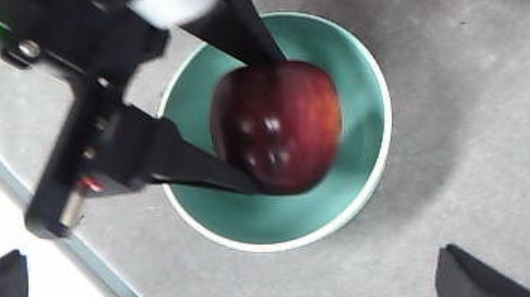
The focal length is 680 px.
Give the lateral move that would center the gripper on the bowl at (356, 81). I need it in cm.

The side offset from the fingertips to the bowl at (356, 81) works out to 6.1 centimetres to the right.

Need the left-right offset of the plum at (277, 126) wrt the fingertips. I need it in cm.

Taken left-right from the claw, the plum at (277, 126) is located 1.8 centimetres to the right.

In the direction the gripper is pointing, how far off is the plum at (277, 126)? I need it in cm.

Projected onto the approach axis, the distance from the fingertips to the plum at (277, 126) comes to 15.4 centimetres.

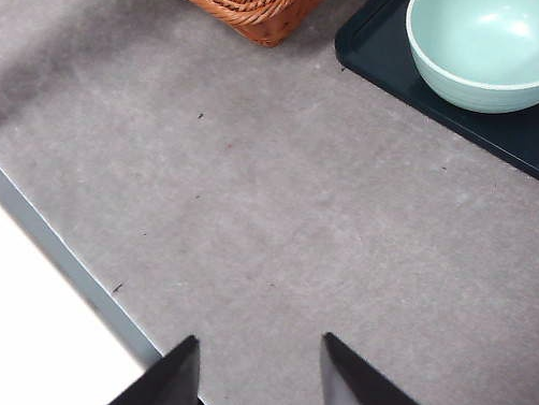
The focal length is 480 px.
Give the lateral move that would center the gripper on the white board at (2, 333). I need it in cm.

The side offset from the fingertips to the white board at (2, 333) works out to 18.8 centimetres to the left.

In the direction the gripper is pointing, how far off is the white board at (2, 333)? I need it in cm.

Projected onto the approach axis, the distance from the fingertips to the white board at (2, 333) comes to 20.4 centimetres.

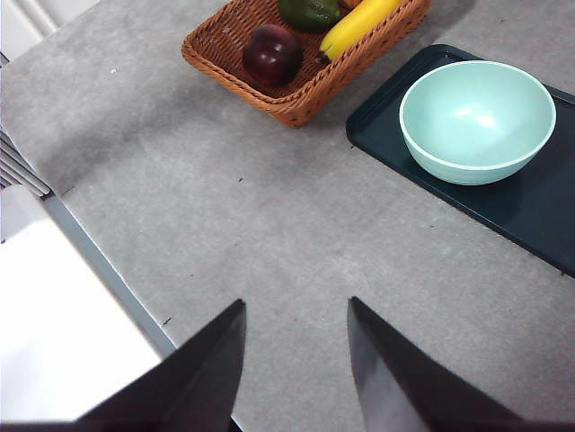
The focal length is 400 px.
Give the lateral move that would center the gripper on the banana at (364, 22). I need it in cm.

The side offset from the fingertips to the banana at (364, 22) works out to 7.3 centimetres to the right.

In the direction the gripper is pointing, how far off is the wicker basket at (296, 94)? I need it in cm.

Projected onto the approach axis, the distance from the fingertips to the wicker basket at (296, 94) comes to 29.2 centimetres.

